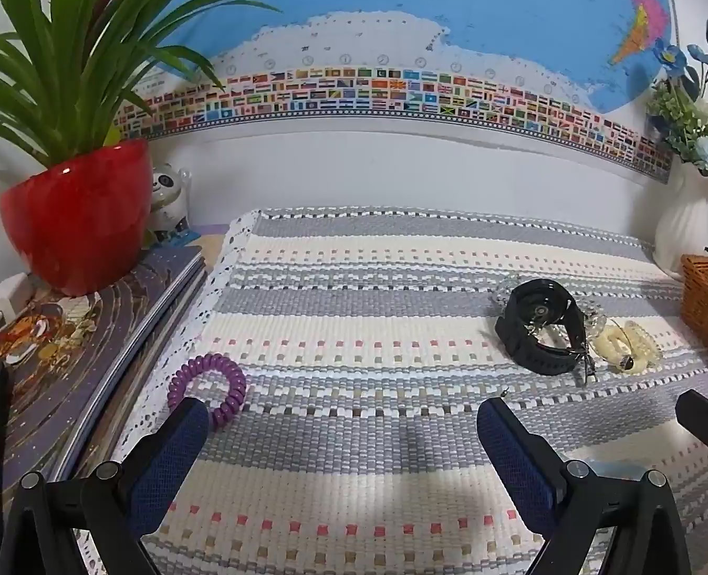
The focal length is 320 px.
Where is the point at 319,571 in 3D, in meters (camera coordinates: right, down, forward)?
(-0.014, 0.120, 0.098)

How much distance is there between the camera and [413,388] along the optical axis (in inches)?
7.32

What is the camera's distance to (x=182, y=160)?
0.36 m

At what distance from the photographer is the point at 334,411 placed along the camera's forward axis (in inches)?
6.80

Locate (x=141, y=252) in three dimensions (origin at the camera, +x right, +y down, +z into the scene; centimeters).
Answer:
(-21.7, -3.9, 27.8)

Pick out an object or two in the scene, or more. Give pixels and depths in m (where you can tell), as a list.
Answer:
- red plant pot [79,220]: 0.176 m
- watch [541,325]: 0.222 m
- purple coil hair tie [208,382]

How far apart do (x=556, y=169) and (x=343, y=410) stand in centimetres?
39.8

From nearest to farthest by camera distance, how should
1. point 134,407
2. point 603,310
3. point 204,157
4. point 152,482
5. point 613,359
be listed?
point 152,482
point 134,407
point 613,359
point 603,310
point 204,157

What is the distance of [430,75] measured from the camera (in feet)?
0.98

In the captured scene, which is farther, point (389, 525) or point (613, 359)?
point (613, 359)

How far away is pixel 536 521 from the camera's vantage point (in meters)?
0.06

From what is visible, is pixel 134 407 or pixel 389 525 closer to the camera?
pixel 389 525

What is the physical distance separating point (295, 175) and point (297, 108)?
8.3cm

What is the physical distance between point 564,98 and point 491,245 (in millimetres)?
231

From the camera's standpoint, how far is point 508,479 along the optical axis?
7.7 centimetres

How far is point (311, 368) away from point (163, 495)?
14.0 centimetres

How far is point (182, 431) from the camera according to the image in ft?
0.27

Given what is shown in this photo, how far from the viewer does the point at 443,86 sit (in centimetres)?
30.6
